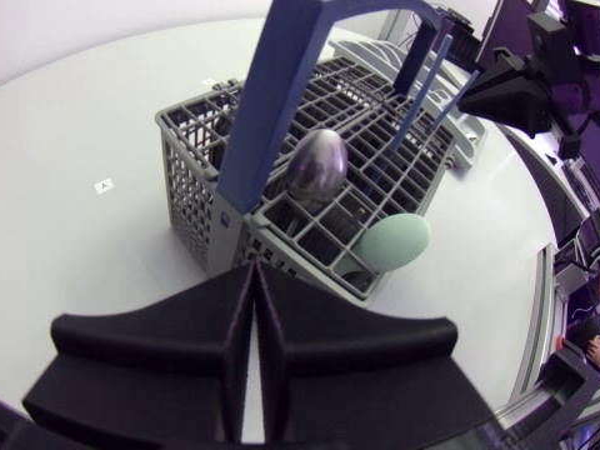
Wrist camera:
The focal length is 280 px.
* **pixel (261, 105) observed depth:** 8.7 cm
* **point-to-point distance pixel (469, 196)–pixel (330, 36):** 56.0 cm
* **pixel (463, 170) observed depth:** 45.4 cm
